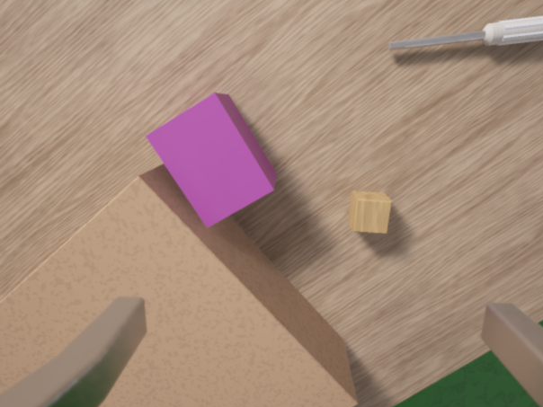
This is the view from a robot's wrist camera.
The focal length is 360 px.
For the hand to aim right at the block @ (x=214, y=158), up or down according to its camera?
up

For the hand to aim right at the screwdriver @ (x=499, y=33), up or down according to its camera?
up

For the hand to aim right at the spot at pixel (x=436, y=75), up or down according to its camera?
up

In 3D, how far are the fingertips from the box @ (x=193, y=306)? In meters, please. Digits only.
0.14

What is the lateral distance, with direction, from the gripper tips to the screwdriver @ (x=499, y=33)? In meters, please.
0.13 to the right

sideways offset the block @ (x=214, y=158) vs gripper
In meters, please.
0.05 to the left

